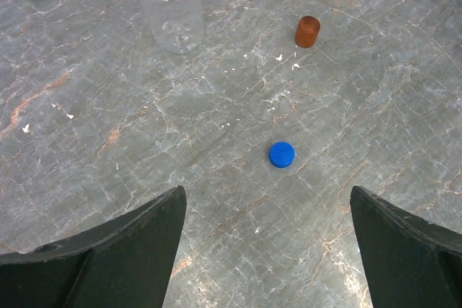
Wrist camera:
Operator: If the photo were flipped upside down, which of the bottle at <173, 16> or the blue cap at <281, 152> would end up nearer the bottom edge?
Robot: The bottle
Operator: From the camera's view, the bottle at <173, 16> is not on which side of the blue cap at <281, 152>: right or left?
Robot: Right
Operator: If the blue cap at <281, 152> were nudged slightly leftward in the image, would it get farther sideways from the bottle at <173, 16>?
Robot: No
